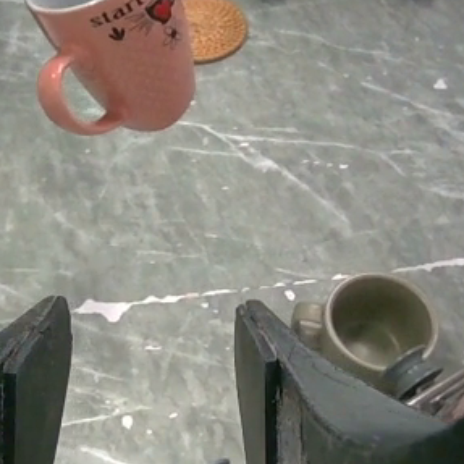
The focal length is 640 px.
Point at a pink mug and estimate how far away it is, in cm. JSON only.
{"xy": [117, 28], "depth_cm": 27.4}
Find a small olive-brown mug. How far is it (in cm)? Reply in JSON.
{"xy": [375, 317], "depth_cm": 41.0}
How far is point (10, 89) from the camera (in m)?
0.580
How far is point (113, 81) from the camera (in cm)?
29.5
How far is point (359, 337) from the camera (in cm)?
41.4
